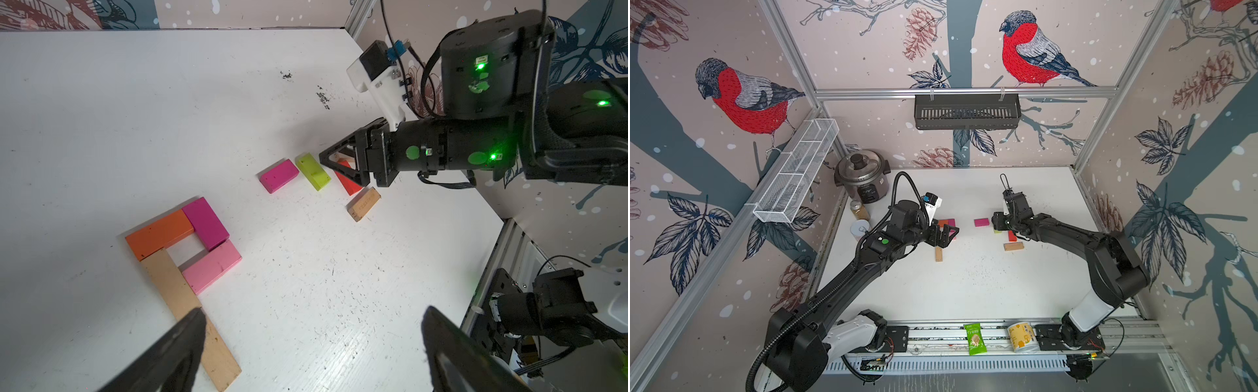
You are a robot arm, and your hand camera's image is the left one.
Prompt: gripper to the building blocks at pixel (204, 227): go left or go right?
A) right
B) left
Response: B) left

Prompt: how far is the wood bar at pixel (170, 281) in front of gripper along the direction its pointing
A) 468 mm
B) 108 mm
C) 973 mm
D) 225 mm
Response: B) 108 mm

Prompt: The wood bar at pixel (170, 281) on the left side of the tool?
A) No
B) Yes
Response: B) Yes

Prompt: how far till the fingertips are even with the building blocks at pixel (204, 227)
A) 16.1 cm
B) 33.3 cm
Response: A) 16.1 cm

